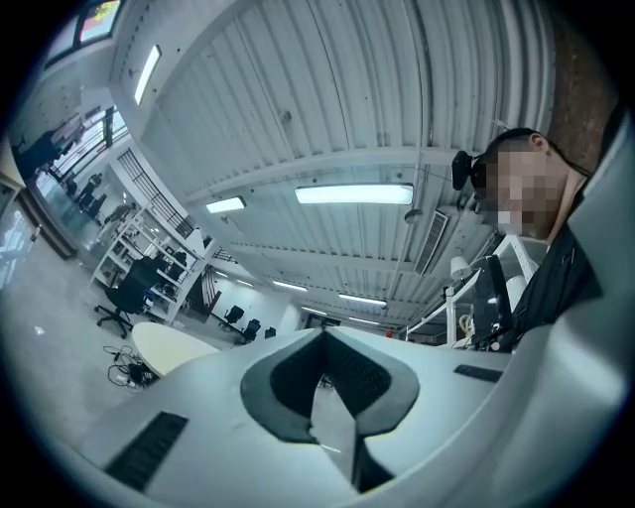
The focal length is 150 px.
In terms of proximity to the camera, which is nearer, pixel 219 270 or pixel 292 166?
pixel 292 166

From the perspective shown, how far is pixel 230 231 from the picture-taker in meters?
3.804

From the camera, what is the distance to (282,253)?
3.552 meters

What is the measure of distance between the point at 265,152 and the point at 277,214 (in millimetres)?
1160

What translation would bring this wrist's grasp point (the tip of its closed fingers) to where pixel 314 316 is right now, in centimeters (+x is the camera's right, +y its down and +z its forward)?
(-32.4, 283.3, 625.0)

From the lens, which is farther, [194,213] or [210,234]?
[210,234]

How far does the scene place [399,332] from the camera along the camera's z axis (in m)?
5.385

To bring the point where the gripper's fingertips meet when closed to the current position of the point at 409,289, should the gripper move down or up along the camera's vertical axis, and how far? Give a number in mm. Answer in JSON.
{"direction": "down", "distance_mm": 894}

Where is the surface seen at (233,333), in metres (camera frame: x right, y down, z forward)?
(-3.364, 3.187, 4.876)

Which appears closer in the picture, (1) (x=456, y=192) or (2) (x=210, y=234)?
(1) (x=456, y=192)

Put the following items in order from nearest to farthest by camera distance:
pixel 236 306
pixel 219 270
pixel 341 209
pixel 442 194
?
pixel 442 194 → pixel 341 209 → pixel 236 306 → pixel 219 270

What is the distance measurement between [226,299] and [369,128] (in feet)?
26.039

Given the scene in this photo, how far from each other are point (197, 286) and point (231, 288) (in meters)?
1.718

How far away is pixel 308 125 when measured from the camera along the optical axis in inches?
50.70

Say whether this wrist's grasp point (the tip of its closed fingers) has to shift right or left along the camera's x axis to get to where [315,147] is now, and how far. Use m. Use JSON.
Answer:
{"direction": "left", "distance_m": 0.076}

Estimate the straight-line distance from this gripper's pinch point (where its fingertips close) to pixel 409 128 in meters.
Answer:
1.688

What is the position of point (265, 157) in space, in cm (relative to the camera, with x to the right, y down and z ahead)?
(-73.2, -123.8, 172.0)

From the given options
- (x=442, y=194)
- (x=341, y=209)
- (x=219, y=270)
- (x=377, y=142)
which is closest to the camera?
(x=377, y=142)

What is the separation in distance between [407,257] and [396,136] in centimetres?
198.3

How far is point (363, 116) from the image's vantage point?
1.080 meters

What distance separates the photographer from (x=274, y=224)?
2921mm

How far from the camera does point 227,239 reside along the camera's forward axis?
169.66 inches

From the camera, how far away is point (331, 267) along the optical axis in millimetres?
3601

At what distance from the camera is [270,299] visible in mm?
6085

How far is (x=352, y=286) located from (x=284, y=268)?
2148 mm

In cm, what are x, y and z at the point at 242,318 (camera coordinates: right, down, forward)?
(-336.4, 290.9, 569.1)

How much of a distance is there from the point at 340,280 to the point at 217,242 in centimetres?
383.2
